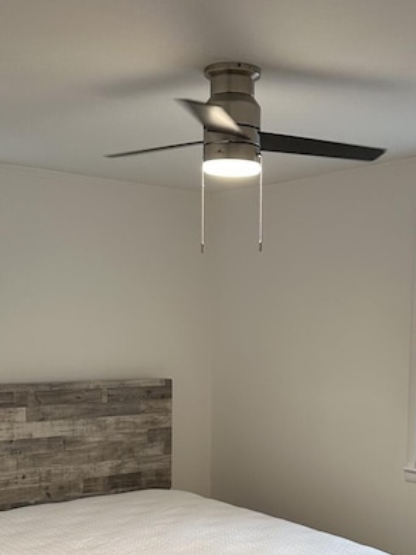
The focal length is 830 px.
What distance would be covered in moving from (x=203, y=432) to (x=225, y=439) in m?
0.17

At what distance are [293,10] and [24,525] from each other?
263 cm

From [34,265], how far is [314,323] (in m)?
1.56

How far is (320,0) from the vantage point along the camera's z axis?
2167 millimetres

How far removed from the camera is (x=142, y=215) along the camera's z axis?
5.07m

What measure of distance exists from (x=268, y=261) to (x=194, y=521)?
1722 mm

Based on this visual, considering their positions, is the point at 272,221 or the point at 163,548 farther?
the point at 272,221

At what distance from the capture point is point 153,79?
291cm

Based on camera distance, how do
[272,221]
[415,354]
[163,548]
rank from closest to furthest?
[163,548] → [415,354] → [272,221]

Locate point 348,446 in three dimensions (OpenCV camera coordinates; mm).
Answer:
(756, 906, 4336)

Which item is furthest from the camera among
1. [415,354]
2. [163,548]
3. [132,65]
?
[415,354]

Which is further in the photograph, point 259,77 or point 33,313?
point 33,313

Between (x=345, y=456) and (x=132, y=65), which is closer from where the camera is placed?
(x=132, y=65)

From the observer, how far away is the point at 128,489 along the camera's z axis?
4715mm

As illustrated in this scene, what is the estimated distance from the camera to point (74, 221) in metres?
4.80

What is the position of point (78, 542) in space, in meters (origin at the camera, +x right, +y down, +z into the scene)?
(-0.56, 1.13, 3.46)

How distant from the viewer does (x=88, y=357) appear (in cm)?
480

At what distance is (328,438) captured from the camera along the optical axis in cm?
446

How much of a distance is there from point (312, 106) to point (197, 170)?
4.64ft

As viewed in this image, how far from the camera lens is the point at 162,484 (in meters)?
4.85

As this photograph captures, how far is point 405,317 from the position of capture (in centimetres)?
408

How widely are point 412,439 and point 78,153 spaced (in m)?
2.16

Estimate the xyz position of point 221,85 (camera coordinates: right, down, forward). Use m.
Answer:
(0.05, -0.59, 2.71)
